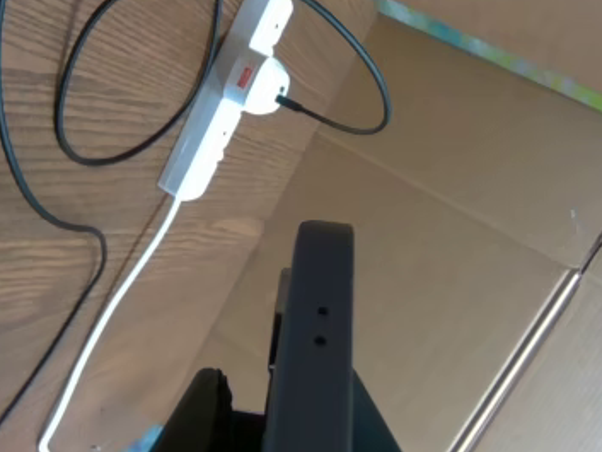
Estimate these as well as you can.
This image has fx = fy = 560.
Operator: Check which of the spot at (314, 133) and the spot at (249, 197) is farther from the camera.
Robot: Between the spot at (314, 133) and the spot at (249, 197), the object deeper in the scene is the spot at (314, 133).
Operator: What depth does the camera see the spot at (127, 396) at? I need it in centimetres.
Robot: From where the picture was taken, the spot at (127, 396) is about 74.9 cm away.
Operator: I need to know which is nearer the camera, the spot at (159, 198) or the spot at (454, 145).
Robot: Between the spot at (159, 198) and the spot at (454, 145), the one that comes first in depth is the spot at (159, 198).
